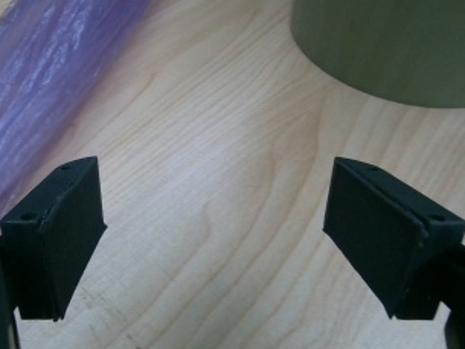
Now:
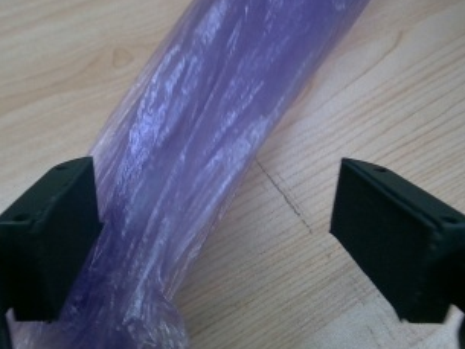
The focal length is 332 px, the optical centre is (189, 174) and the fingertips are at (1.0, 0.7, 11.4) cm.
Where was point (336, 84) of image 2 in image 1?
[94, 128]
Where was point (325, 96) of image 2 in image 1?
[83, 141]
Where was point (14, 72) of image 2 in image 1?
out of view
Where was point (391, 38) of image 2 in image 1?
[144, 80]
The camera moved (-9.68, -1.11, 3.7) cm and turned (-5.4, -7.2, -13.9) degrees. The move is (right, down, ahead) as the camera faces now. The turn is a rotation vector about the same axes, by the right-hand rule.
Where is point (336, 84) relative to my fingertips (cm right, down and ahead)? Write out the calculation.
Match in image 1: (94, 128)
Lens distortion: small
With the camera's turn undone = (94, 128) rotated by (5.4, 7.2, 13.9) degrees = (153, 81)
Disparity in x = 153 - 336 = -183 px
Pixels from centre = 153 - 189 = -36 px
Depth = (focal length * move right - pixels from centre * move ahead) / disparity = (332 * (-9.68) - (-36) * 3.7) / (-183) = (-3213.76 - (-133.2)) / (-183) = -3080.56 / (-183) = 16.8 cm
Right of the camera = (x - centre x) * depth / focal length = (336 - 189) * 16.8 / 332 = 7.4 cm
Down from the camera = (y - centre y) * depth / focal length = (84 - 174) * 16.8 / 332 = -4.6 cm
From the fingertips = (right, down, depth) - fingertips = (7.4, -4.6, 16.8) - (1.0, 0.7, 11.4) = (6.4, -5.3, 5.4) cm
Between the fingers? no
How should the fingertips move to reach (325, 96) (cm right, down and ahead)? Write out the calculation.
Match in image 1: (83, 141)
Lens distortion: small
With the camera's turn undone = (83, 141) rotated by (5.4, 7.2, 13.9) degrees = (140, 91)
Disparity in x = 140 - 325 = -185 px
Pixels from centre = 140 - 189 = -49 px
Depth = (focal length * move right - pixels from centre * move ahead) / disparity = (332 * (-9.68) - (-49) * 3.7) / (-185) = (-3213.76 - (-181.3)) / (-185) = -3032.46 / (-185) = 16.4 cm
Right of the camera = (x - centre x) * depth / focal length = (325 - 189) * 16.4 / 332 = 6.7 cm
Down from the camera = (y - centre y) * depth / focal length = (96 - 174) * 16.4 / 332 = -3.9 cm
From the fingertips = (right, down, depth) - fingertips = (6.7, -3.9, 16.4) - (1.0, 0.7, 11.4) = (5.7, -4.6, 5.0) cm
Between the fingers? no
